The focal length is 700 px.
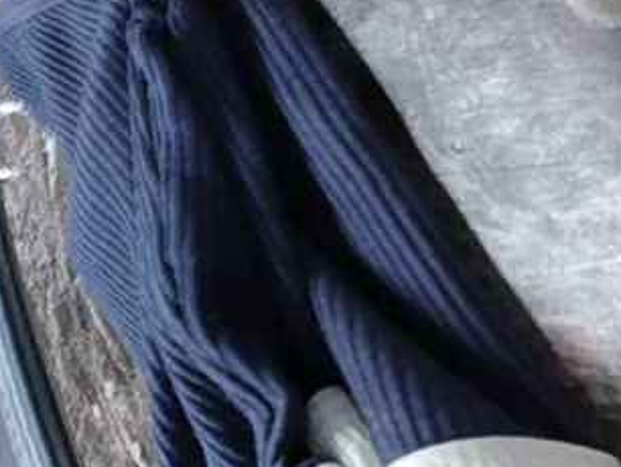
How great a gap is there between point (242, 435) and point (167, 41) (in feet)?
0.199

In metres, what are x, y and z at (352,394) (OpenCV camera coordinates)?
(0.005, 0.021, 0.089)

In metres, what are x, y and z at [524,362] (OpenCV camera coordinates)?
(0.025, 0.015, 0.077)

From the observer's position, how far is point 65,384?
0.816 feet

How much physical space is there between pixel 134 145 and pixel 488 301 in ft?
0.207

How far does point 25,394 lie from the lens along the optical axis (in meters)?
0.311

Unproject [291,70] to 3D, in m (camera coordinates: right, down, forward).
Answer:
(-0.003, -0.023, 0.097)

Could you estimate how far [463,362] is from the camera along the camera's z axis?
7.9 centimetres

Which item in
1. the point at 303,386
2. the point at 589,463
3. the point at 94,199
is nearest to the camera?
the point at 589,463

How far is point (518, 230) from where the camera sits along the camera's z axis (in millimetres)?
78

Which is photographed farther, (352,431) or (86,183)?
(86,183)

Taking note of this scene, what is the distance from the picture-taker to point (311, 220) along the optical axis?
9.6 centimetres

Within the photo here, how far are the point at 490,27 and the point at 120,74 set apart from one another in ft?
0.245

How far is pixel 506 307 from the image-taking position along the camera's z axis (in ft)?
0.266

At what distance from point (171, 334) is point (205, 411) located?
0.013 metres

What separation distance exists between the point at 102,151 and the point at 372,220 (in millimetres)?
67

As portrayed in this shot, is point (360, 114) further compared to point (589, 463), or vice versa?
point (360, 114)

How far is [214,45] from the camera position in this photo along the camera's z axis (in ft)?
0.338

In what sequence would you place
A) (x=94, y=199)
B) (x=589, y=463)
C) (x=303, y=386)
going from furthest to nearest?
(x=94, y=199), (x=303, y=386), (x=589, y=463)

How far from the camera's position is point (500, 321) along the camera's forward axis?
7.9 cm

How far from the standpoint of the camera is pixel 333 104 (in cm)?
9.3

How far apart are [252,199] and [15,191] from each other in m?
0.209
